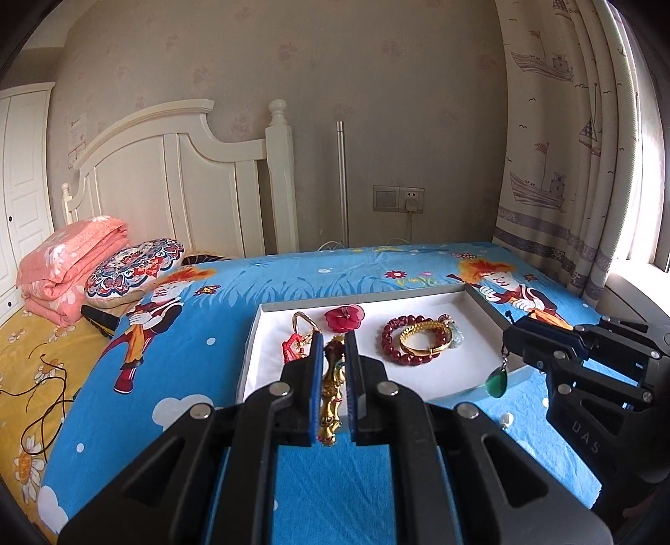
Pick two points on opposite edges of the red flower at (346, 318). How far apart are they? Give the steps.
Physical size ≈ 4.7 cm
Edges: (327, 324), (364, 313)
Size in the image = sqrt((364 - 327)^2 + (324 - 313)^2) = 39 px
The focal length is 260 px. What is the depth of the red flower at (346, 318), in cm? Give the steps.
Depth = focal length * physical size / size in the image = 260 * 4.7 / 39 = 31.3 cm
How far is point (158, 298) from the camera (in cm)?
37.1
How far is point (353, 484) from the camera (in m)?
0.14
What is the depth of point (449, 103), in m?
0.66
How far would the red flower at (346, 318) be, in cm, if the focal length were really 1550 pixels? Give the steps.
Depth = focal length * physical size / size in the image = 1550 * 4.7 / 39 = 186.8 cm
